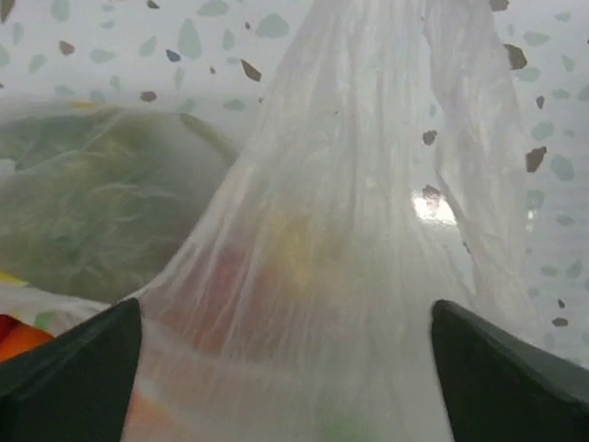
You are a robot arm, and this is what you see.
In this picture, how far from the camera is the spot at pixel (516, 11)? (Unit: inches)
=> approximately 14.4 inches
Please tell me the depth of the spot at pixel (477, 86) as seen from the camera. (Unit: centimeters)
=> approximately 36.1 centimeters
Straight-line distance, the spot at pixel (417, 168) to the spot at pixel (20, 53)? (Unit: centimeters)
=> approximately 28.1 centimeters
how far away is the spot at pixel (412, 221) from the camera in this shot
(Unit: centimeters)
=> approximately 35.2 centimeters
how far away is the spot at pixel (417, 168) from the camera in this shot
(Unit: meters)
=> approximately 0.359 meters
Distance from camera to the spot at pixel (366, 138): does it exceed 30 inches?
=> no
